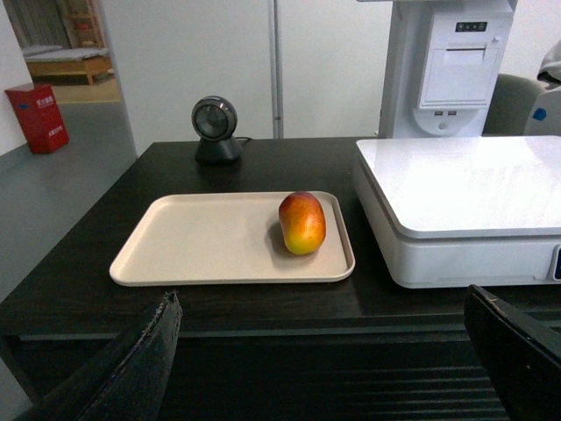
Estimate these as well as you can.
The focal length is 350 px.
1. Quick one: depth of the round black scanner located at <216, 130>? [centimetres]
71.9
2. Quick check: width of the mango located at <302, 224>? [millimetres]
57
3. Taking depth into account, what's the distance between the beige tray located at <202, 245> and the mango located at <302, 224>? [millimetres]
147
